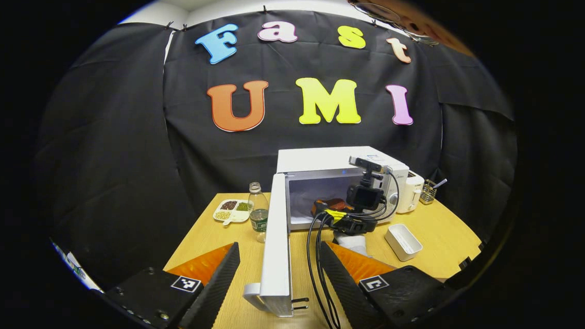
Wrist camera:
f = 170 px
depth of pixel (189, 211)
Write numbers in words. seventy-five centimetres
The door at (275, 244) from pixel (317, 133), distance? Write numbers in words. seventy-three centimetres
If I'm looking through this camera, how far away is the door at (275, 244)? Write numbers in words. seventeen centimetres
How far from the camera would you say pixel (384, 227) is? Write numbers in words. forty-seven centimetres
What's the distance from my viewpoint to pixel (210, 74)? Write numbers in words. sixty-five centimetres
Which one is farther, camera-wise: pixel (189, 243) or pixel (265, 76)? pixel (265, 76)
